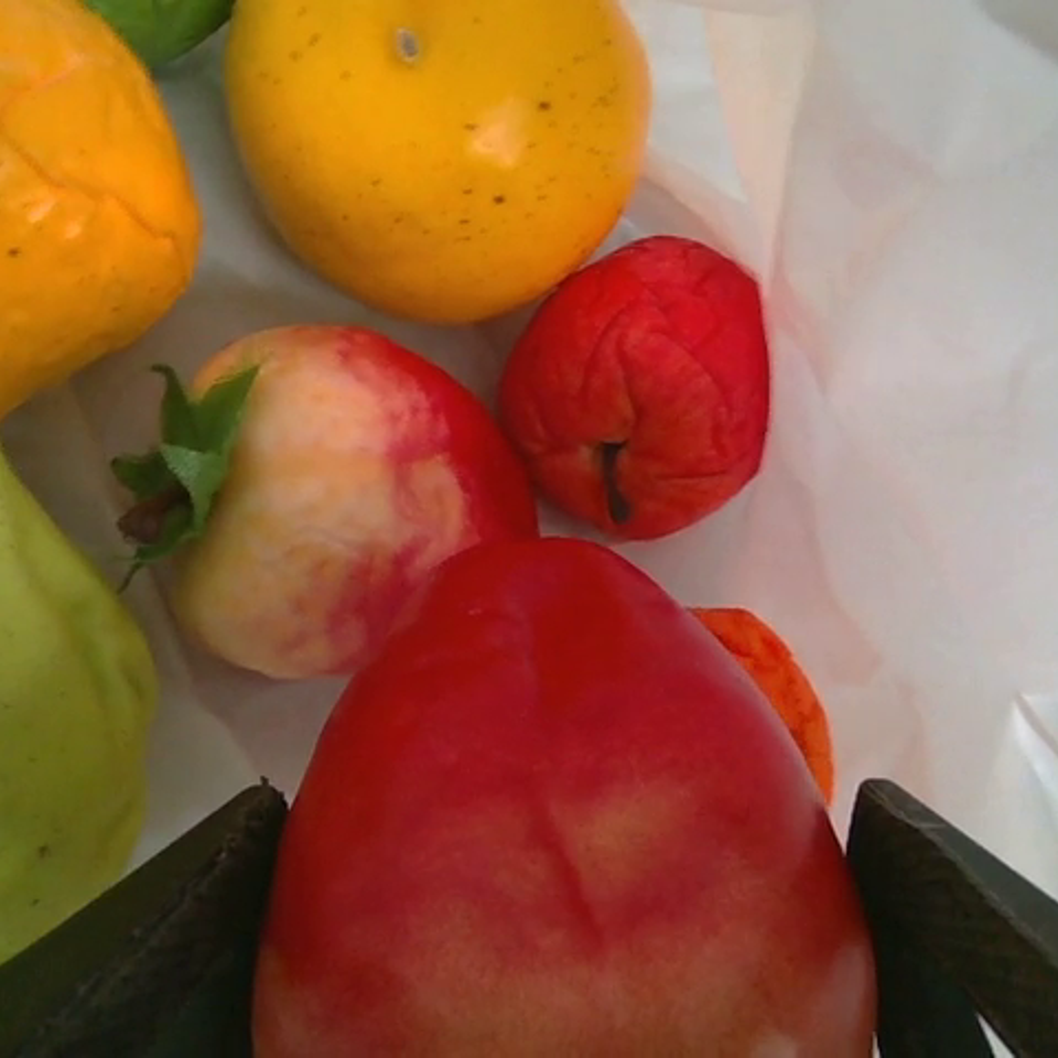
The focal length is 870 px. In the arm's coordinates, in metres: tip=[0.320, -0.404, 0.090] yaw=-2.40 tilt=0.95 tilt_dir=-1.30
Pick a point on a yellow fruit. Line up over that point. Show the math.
Yellow fruit: pixel (444, 153)
Spot straight below the gripper: (569, 830)
Error right in the image ≈ -0.010 m
Error up in the image ≈ 0.105 m
Image right, in the arm's axes = (cos(yaw), sin(yaw)) = (cos(-2.40), sin(-2.40)) = (-0.737, -0.675)
Image up, in the arm's axes = (-sin(yaw), cos(yaw)) = (0.675, -0.737)
Move = error right * image right + error up * image up = -0.010 * (-0.737, -0.675) + 0.105 * (0.675, -0.737) = (0.078, -0.071) m
New position = tip + move = (0.320, -0.404) + (0.078, -0.071) = (0.398, -0.475) m
Distance to move = sqrt(0.078^2 + (-0.071)^2) = 0.105 m
Lined up to begin with (within 0.02 m)? 0.105 >= 0.02, so no
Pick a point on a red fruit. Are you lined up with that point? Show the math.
Red fruit: pixel (635, 384)
Spot straight below the gripper: (569, 830)
Error right in the image ≈ 0.035 m
Error up in the image ≈ 0.080 m
Image right, in the arm's axes = (cos(yaw), sin(yaw)) = (cos(-2.40), sin(-2.40)) = (-0.737, -0.675)
Image up, in the arm's axes = (-sin(yaw), cos(yaw)) = (0.675, -0.737)
Move = error right * image right + error up * image up = 0.035 * (-0.737, -0.675) + 0.080 * (0.675, -0.737) = (0.028, -0.083) m
New position = tip + move = (0.320, -0.404) + (0.028, -0.083) = (0.348, -0.487) m
Distance to move = sqrt(0.028^2 + (-0.083)^2) = 0.088 m
Lined up (within 0.02 m)? 0.088 >= 0.02, so no
